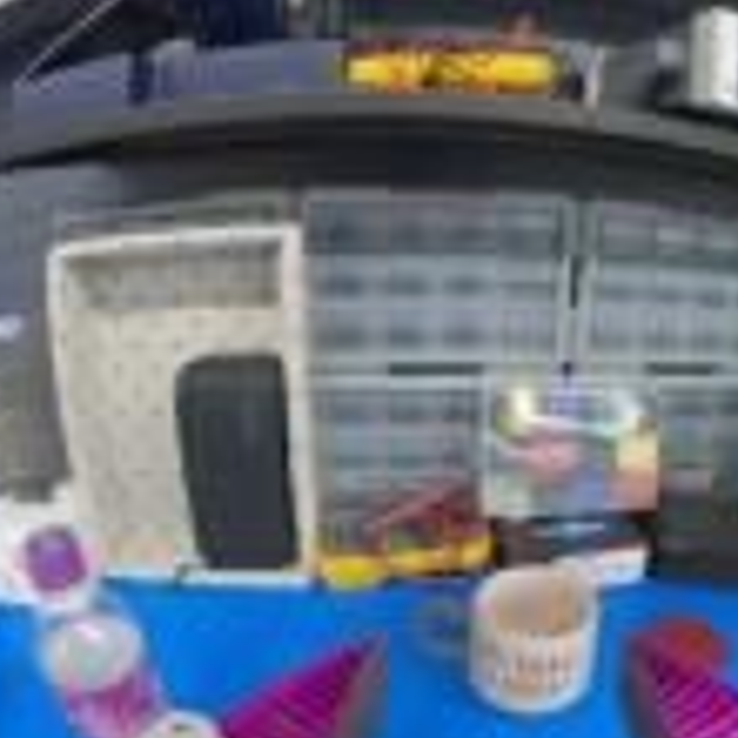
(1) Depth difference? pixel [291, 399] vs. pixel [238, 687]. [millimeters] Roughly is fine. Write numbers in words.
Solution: eighty-two millimetres
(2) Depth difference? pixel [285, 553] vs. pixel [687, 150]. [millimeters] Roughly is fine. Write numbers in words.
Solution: one hundred fifteen millimetres
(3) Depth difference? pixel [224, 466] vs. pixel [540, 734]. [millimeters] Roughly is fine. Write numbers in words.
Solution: one hundred seventy-one millimetres
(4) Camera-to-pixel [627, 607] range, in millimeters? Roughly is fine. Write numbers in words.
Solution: four hundred ninety-eight millimetres
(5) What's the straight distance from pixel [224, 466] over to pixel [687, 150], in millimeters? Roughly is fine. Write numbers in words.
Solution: five hundred fourteen millimetres
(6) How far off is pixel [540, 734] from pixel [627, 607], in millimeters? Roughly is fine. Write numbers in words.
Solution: one hundred ninety millimetres
